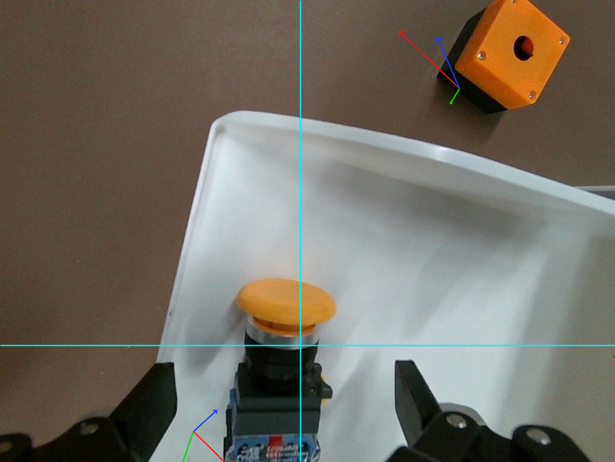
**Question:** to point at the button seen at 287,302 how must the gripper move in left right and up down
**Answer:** 0.002 m to the right, 0.036 m up

